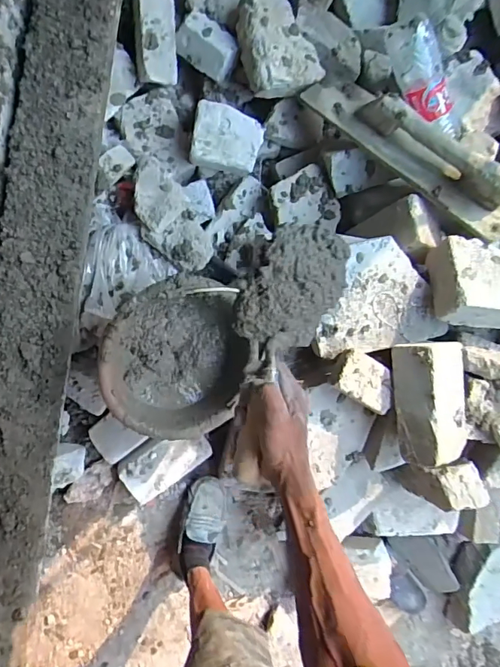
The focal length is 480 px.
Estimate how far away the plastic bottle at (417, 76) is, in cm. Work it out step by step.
Opposite edges: (417, 16), (451, 136)
True span ≈ 25.1 cm
Span in the image = √((451 - 417)² + (136 - 16)²) = 125 px
Distance from the camera = focal length · true span / span in the image = 480 · 25.1 / 125 = 96.4 cm
